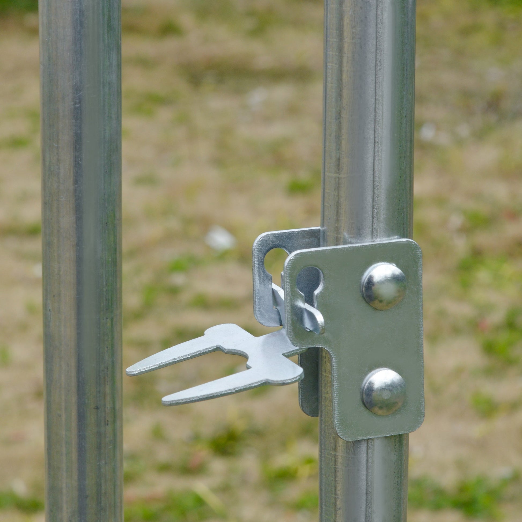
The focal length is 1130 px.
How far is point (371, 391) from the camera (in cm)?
41.6
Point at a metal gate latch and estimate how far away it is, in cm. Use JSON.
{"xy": [331, 321], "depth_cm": 41.0}
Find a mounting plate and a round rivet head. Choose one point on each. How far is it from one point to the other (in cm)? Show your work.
Mounting plate: pixel (363, 331), depth ≈ 41.5 cm
Round rivet head: pixel (383, 391), depth ≈ 41.7 cm
Offset in the image plane ≈ 2.4 cm
Depth offset = 41.7 - 41.5 = 0.2 cm
Distance = √(offset in the image plane² + depth offset²) = √(2.4² + 0.2²) = 2.4 cm
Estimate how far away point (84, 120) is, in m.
0.416
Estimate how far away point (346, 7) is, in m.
0.402
